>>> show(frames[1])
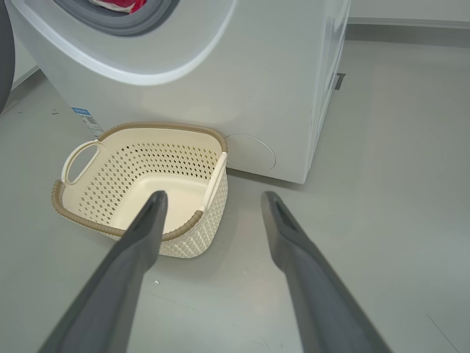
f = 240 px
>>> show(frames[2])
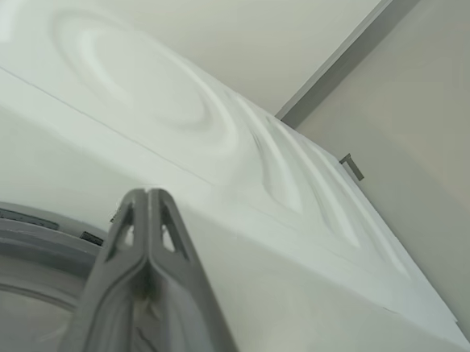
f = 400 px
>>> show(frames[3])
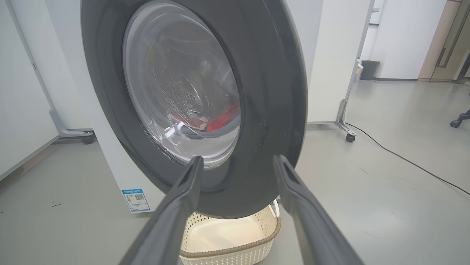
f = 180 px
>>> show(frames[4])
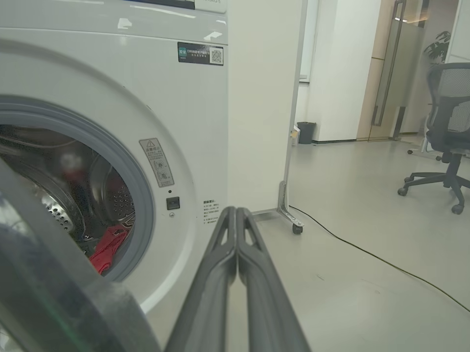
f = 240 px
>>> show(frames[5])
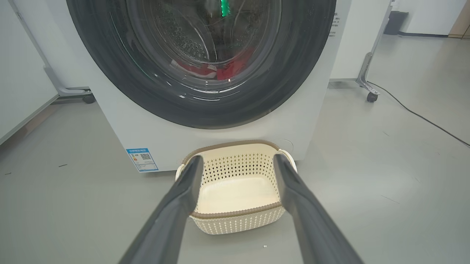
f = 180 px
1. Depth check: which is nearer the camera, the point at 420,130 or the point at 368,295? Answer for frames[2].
the point at 368,295
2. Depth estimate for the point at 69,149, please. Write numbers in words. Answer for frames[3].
nine hundred thirty-five millimetres
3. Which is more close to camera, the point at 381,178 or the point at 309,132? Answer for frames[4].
the point at 381,178
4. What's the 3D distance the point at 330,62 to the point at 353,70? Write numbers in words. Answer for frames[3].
one hundred sixty millimetres
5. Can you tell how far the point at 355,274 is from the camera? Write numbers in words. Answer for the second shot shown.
four hundred seventeen millimetres
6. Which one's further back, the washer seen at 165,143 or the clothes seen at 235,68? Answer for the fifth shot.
the washer
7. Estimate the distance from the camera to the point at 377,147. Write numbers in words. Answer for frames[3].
nine hundred eighty-nine millimetres
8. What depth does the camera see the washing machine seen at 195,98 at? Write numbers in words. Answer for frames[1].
three hundred eighty-one millimetres
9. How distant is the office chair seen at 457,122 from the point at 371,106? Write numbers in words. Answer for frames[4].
one thousand seven hundred seventy millimetres
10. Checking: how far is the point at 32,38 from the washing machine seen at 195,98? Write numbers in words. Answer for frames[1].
three hundred forty-three millimetres
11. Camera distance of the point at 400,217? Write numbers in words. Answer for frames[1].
four hundred two millimetres
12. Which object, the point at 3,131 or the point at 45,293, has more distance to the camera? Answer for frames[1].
the point at 3,131
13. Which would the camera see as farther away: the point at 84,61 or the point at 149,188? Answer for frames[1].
the point at 149,188
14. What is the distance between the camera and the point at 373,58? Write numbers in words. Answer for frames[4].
two thousand eight hundred forty-seven millimetres
